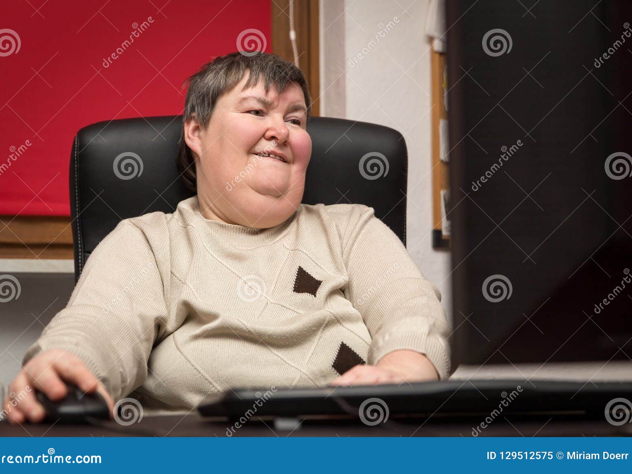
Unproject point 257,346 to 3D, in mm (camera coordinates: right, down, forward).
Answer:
(-86, 161, 880)

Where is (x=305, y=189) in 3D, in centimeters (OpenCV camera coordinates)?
(-2, -9, 119)

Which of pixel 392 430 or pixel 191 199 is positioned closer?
pixel 392 430

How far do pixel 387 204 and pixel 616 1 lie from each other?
3.07 feet

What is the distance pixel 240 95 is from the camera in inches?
39.7

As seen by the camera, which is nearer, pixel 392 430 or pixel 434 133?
pixel 392 430

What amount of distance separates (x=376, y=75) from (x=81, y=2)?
0.89m

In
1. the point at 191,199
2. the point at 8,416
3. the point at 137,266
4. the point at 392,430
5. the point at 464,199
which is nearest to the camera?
the point at 464,199

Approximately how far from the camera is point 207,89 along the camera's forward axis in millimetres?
1047

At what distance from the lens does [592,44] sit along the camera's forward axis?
0.28 meters

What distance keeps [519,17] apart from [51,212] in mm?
1588

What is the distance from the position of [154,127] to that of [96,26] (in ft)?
2.41

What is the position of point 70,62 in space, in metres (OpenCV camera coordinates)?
(-0.69, -0.49, 1.67)

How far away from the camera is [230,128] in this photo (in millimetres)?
993

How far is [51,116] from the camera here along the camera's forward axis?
165 cm

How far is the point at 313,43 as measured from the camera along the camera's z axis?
6.31 feet

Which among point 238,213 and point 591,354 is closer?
point 591,354

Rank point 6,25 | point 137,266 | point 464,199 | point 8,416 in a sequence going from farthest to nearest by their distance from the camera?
point 6,25, point 137,266, point 8,416, point 464,199

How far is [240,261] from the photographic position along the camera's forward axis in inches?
38.3

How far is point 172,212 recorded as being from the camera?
3.73 feet

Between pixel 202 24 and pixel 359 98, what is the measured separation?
53 cm

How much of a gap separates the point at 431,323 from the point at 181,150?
1.90ft

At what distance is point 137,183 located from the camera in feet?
3.65
